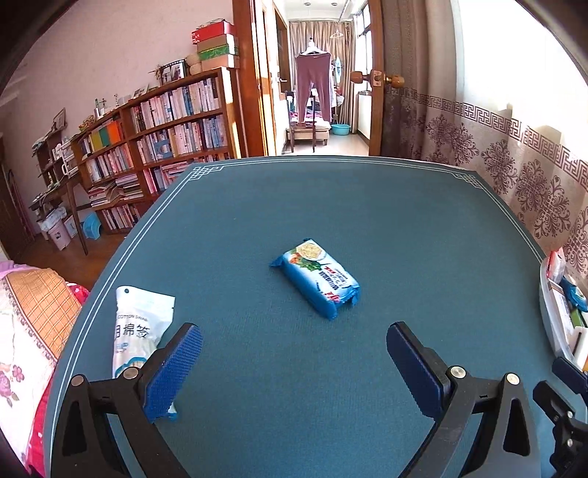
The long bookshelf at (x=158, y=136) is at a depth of 1177 mm.
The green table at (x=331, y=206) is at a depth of 335 mm.
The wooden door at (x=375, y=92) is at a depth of 539 mm.
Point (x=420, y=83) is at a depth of 638 mm.
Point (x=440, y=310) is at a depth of 197 mm.
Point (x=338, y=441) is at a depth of 126 mm.
